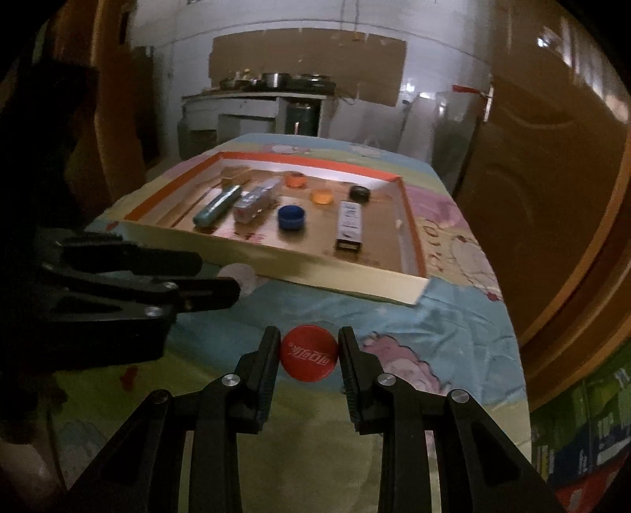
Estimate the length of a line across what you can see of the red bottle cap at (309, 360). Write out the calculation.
Real span ≈ 2.8 cm
Edge pixels: (309, 324), (309, 382)
Span in the image = 382 − 324 = 58 px
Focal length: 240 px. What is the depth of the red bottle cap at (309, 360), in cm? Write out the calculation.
Distance from the camera = focal length × real span / span in the image = 240 × 2.8 / 58 = 11.6 cm
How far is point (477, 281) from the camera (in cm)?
22.7
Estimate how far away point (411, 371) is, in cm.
14.9
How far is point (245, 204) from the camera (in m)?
0.247
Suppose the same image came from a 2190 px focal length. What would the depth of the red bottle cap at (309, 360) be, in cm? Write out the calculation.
Distance from the camera = focal length × real span / span in the image = 2190 × 2.8 / 58 = 105.7 cm
